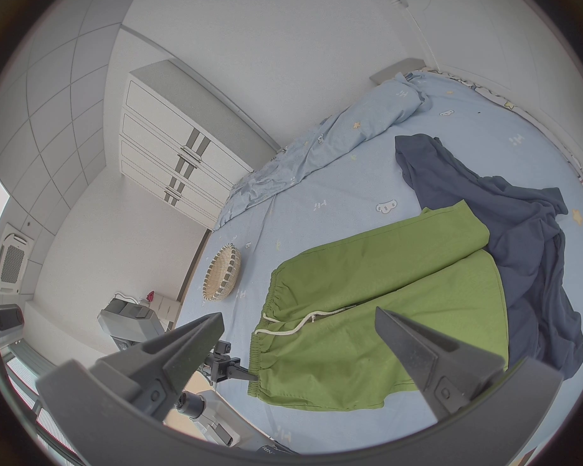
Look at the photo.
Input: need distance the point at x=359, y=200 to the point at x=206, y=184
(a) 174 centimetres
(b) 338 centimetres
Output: (a)
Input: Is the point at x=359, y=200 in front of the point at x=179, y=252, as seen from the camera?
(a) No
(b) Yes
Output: (b)
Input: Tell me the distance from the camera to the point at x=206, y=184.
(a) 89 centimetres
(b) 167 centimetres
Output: (b)
